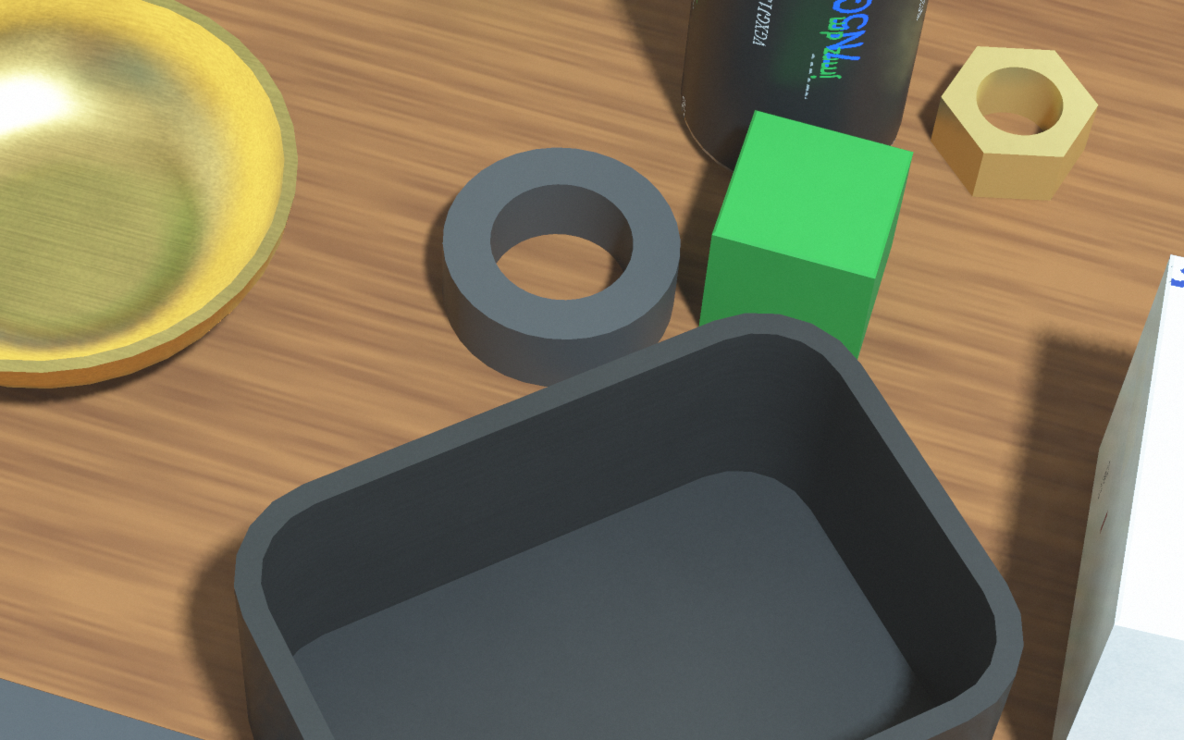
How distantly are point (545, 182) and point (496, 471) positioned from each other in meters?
0.094

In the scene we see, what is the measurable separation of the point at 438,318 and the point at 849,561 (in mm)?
110

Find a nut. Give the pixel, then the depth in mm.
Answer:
[1023,94], 689 mm

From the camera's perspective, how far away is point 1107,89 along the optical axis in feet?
2.301

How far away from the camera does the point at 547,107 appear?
69.0 centimetres

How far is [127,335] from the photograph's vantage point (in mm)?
641

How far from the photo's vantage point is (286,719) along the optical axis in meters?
0.542

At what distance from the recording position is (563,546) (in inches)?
24.37

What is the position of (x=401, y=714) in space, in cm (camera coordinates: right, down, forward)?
(-3.9, 7.1, 59.5)

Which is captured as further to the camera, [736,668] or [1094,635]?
[736,668]

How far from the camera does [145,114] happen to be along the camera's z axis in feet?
2.204

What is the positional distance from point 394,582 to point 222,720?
4.5 centimetres

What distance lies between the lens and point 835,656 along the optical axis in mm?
608

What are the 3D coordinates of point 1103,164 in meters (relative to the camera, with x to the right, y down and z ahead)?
(0.122, -0.049, 0.688)

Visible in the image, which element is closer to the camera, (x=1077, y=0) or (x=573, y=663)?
(x=573, y=663)

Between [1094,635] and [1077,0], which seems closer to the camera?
[1094,635]

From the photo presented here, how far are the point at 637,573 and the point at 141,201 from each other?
14.7 centimetres

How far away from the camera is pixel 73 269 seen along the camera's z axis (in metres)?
0.652
